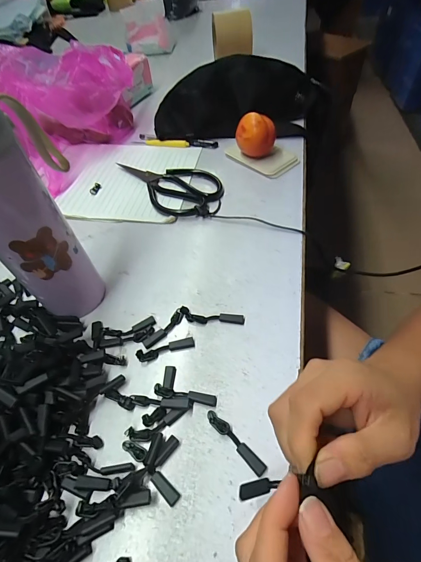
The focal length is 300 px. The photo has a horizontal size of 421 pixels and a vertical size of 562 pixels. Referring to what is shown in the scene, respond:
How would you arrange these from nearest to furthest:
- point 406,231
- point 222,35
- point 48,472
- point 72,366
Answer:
1. point 48,472
2. point 72,366
3. point 222,35
4. point 406,231

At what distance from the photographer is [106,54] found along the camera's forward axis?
1.584 ft

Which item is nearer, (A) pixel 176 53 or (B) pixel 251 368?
(B) pixel 251 368

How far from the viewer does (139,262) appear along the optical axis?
0.369 m

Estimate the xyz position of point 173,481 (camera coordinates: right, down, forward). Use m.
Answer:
(-0.027, 0.149, 0.226)

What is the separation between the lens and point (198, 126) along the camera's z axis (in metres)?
0.508

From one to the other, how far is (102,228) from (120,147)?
0.205m

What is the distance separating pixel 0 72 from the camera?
1.330 ft

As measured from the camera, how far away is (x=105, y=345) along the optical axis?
29.4cm

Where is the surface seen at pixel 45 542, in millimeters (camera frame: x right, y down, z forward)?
(-109, 172, 200)

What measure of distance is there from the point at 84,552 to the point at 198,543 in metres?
0.076

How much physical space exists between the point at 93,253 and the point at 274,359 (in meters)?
0.249

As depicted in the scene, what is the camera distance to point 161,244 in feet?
1.261

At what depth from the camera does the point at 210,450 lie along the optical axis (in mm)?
235

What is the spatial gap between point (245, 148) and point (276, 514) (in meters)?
0.429

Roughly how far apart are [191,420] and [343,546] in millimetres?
134

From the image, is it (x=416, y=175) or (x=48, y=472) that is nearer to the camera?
(x=48, y=472)

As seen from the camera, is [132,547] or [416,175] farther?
[416,175]

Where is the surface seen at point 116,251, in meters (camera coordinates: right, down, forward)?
(-0.116, -0.036, 0.375)

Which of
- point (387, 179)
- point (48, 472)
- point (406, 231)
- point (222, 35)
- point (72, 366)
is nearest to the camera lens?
point (48, 472)

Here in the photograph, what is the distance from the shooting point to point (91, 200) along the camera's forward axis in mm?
438

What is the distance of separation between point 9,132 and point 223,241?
233 mm

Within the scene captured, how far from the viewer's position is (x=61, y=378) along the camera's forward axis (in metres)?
0.258
